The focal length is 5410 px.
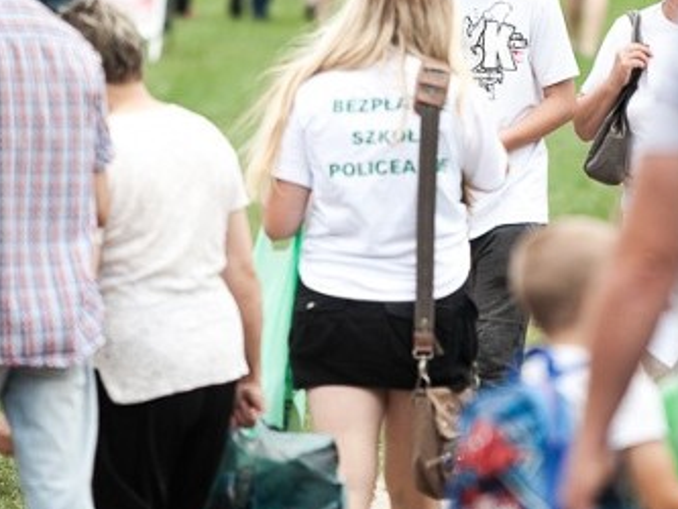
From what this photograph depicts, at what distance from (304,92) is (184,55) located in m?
27.2

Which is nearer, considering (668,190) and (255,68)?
(668,190)

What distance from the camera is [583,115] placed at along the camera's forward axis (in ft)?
51.1

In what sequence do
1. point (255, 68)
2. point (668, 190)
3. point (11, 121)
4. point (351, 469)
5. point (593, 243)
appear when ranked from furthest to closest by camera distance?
point (255, 68)
point (351, 469)
point (11, 121)
point (593, 243)
point (668, 190)

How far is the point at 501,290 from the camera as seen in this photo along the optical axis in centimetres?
1559

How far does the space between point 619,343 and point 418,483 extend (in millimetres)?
5354

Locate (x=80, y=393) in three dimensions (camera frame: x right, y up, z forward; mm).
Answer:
(-561, -302, 11727)

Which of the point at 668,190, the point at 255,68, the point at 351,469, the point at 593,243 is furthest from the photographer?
the point at 255,68

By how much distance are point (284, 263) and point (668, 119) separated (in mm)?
6604

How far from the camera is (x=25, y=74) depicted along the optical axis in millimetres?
11358

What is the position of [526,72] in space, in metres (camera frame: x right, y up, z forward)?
(0.55, 0.53, 15.81)

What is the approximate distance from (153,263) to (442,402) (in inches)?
51.9

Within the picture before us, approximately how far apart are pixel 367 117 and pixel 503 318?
8.30 ft

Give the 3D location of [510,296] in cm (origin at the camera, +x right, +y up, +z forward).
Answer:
(49, -12, 1561)

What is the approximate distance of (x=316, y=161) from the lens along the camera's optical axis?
13.2m

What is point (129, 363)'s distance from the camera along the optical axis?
1219 centimetres

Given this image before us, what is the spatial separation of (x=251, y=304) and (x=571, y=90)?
335 cm

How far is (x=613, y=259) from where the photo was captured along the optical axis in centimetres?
788

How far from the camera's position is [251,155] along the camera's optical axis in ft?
45.3

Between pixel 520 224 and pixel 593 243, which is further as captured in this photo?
pixel 520 224

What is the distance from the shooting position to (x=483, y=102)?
44.5ft

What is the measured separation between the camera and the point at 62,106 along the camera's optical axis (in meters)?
11.4

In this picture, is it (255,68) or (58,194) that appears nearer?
(58,194)
